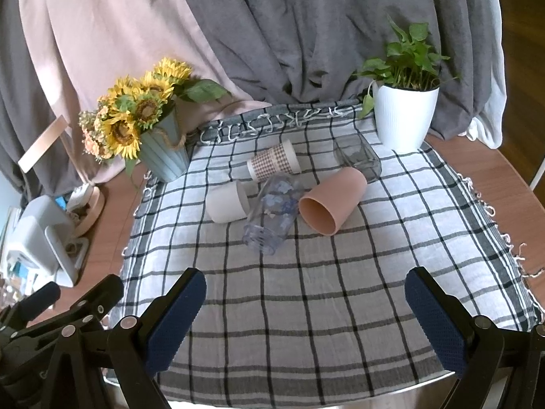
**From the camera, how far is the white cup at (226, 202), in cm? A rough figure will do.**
~40 cm.

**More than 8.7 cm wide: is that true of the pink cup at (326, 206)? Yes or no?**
No.

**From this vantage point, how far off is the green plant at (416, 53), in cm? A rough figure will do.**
~34 cm.

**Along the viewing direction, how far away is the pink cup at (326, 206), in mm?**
~349 mm.

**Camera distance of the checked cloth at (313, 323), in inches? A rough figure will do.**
~12 in.

